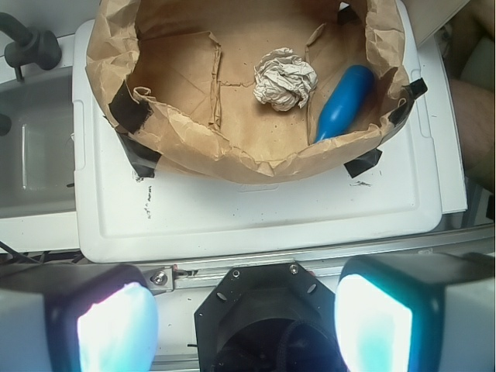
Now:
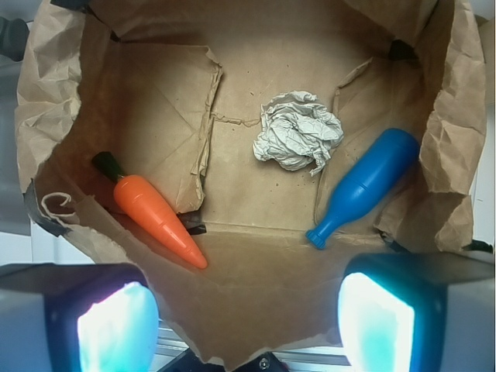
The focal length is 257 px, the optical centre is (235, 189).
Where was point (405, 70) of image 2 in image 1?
[351, 28]
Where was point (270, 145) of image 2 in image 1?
[266, 87]
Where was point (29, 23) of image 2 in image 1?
[58, 38]
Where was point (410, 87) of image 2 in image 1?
[357, 39]
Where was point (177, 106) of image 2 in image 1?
[191, 79]
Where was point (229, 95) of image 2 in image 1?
[228, 66]
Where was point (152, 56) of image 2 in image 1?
[166, 46]
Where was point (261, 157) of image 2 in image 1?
[261, 99]
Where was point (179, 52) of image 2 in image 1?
[187, 40]
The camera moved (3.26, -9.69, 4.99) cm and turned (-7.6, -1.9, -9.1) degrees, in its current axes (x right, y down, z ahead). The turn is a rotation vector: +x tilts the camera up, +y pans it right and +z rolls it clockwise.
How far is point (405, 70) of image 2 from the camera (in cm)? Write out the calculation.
Match in image 1: (351, 28)
Lens distortion: too large to triangulate
Estimated depth ≈ 19.8 cm
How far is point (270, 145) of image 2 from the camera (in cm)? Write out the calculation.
Match in image 1: (266, 87)
Lens distortion: small
Corrected for the turn = (266, 87) rotated by (7.6, 1.9, 9.1) degrees = (297, 52)
Parallax in y = 52 - 145 = -93 px
Pixels from centre = 52 - 189 = -137 px
Depth = (focal length × move down - pixels from centre × move ahead) / parallax = (257 × (-9.69) - (-137) × 4.99) / (-93) = (-2490.33 - (-683.63)) / (-93) = -1806.7 / (-93) = 19.4 cm
